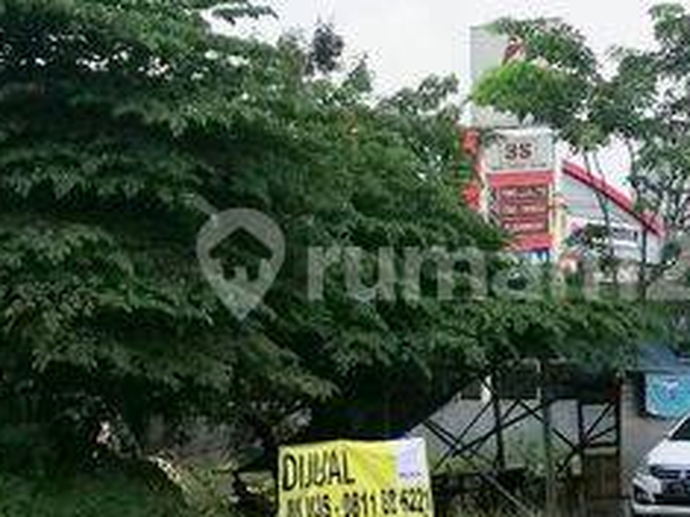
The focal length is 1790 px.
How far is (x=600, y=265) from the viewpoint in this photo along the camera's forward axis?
25938 mm

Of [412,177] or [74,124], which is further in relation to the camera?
[412,177]

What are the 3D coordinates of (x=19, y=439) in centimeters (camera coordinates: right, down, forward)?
(-293, 163, 1641)

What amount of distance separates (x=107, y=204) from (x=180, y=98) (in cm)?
116

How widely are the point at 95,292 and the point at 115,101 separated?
1869 millimetres

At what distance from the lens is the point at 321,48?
40.3m

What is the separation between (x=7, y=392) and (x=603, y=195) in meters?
12.9

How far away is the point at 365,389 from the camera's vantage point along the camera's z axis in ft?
72.0

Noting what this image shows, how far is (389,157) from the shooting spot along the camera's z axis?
829 inches

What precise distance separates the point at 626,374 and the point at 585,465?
1563mm

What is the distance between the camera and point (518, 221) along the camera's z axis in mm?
24830

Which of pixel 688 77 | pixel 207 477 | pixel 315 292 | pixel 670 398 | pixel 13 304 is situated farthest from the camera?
pixel 670 398

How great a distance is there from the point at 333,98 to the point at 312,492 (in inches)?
225

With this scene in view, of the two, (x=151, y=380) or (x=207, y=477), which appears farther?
(x=207, y=477)

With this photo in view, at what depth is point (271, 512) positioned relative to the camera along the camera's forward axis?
2050 cm

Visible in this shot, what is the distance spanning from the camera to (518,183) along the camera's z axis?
81.8ft

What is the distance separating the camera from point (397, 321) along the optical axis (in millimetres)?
20039

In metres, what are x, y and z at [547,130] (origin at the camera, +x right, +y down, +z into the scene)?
(2.88, -1.82, 25.39)

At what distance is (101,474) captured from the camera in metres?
17.3

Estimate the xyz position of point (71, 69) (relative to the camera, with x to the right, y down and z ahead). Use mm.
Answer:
(-2488, -1733, 16638)

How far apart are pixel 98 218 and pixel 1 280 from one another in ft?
4.01

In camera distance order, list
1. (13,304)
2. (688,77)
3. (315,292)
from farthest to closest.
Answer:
(688,77) → (315,292) → (13,304)

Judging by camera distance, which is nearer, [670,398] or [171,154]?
[171,154]
